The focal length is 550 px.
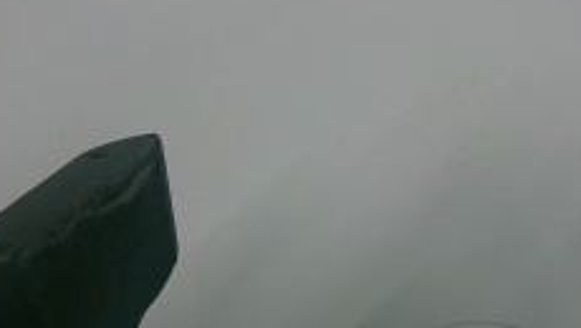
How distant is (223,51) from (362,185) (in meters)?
0.076

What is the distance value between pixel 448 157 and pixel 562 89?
0.039 meters

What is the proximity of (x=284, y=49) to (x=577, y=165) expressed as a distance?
9.9 centimetres

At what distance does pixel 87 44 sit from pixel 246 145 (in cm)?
8.7

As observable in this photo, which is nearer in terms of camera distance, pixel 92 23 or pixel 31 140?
pixel 31 140

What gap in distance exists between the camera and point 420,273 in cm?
12.4

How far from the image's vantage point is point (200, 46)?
0.196 m

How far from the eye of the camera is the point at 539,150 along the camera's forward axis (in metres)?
0.134

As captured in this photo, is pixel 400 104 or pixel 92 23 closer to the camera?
pixel 400 104

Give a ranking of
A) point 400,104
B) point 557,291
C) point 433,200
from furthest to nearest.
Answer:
1. point 400,104
2. point 433,200
3. point 557,291

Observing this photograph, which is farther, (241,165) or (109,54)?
(109,54)

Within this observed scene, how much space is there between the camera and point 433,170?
14.0 cm

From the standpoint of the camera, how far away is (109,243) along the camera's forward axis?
7.9 centimetres

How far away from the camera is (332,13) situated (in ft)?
0.617

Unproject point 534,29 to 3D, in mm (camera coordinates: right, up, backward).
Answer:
(74, 42, -159)

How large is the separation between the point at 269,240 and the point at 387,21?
0.084 meters

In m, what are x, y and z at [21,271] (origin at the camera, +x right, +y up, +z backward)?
(-0.029, -0.012, -0.065)

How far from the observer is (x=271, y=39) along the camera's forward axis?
0.188 m

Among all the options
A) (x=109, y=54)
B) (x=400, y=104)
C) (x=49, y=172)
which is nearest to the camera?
(x=400, y=104)

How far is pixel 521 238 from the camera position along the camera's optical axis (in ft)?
0.399

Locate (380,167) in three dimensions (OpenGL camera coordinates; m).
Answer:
(0.024, -0.001, -0.145)

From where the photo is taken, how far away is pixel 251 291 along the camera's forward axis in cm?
13.4
